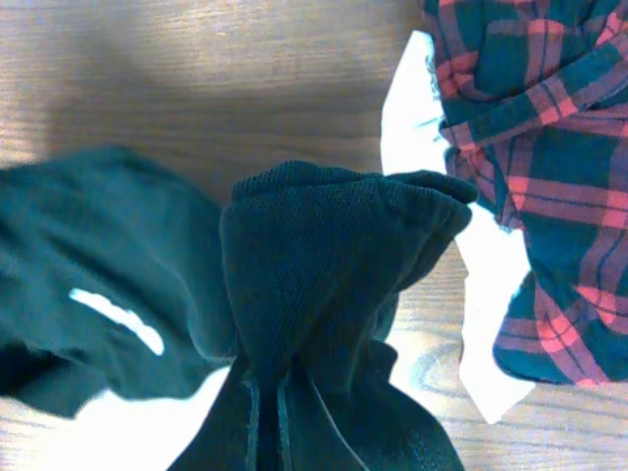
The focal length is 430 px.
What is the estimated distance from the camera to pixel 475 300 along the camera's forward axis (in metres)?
0.400

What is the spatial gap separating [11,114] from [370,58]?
393 millimetres

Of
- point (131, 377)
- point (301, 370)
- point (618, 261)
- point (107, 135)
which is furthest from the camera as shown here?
point (107, 135)

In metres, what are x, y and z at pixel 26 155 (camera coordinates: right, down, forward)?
(-0.315, -0.088, 0.431)

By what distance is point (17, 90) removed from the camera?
0.436 metres

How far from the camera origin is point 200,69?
0.431m

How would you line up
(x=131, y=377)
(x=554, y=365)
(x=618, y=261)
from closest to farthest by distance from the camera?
1. (x=618, y=261)
2. (x=554, y=365)
3. (x=131, y=377)

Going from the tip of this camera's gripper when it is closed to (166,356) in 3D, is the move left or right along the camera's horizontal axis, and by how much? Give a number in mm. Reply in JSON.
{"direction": "left", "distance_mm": 126}

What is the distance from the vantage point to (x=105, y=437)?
1.356 ft

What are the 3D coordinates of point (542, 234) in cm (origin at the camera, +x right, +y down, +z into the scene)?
(17.3, 0.0, 34.3)

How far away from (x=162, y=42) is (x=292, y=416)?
1.519 feet

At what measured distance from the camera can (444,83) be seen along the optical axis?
0.363m

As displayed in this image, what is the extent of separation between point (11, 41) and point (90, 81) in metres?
0.112

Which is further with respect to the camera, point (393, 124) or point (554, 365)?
point (393, 124)

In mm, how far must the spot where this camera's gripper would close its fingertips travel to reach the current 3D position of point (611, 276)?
323

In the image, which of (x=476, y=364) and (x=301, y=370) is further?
(x=476, y=364)

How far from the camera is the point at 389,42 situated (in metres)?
0.426

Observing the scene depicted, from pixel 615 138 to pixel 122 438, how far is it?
51.1 centimetres

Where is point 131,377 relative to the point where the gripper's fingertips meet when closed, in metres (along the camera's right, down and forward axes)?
(-0.162, 0.100, 0.291)

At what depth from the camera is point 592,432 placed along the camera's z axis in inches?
15.78

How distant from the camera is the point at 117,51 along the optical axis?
435mm

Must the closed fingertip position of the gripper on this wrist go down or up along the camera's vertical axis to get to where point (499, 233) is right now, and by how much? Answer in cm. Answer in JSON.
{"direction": "up", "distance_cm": 3.6}

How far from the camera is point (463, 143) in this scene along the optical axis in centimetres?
36.0

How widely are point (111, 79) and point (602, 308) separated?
0.487 m

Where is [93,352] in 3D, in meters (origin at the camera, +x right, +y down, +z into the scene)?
(-0.206, 0.110, 0.376)

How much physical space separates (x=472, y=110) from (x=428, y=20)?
0.320 feet

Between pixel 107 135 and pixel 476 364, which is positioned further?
pixel 107 135
